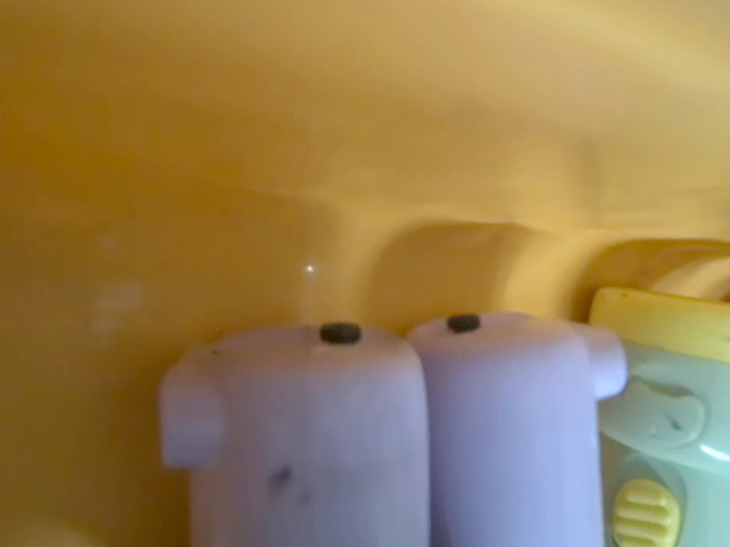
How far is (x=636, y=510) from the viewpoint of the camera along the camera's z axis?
123 millimetres

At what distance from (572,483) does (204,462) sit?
0.06m

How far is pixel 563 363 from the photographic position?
9.5cm

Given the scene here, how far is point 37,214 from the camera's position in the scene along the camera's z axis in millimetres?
79

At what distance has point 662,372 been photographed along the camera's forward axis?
4.73 inches

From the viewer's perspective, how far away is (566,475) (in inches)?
3.68

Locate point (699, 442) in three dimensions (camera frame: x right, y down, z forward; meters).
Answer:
(0.069, 0.033, 0.117)

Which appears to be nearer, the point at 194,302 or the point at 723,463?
the point at 194,302

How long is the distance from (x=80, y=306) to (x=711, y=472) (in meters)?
0.13

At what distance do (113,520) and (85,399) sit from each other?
0.02m

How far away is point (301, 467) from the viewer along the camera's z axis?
0.237 feet

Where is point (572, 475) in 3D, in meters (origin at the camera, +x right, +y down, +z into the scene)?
(0.035, 0.033, 0.094)

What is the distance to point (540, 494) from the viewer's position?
0.09m

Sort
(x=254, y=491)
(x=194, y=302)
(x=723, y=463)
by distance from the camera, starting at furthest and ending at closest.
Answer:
(x=723, y=463) > (x=194, y=302) > (x=254, y=491)

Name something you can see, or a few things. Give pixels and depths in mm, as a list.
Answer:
- lilac flashlight (308, 487): 72 mm

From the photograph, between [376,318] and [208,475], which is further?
[376,318]

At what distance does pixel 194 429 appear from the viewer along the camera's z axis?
0.07 metres

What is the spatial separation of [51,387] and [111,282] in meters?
0.02
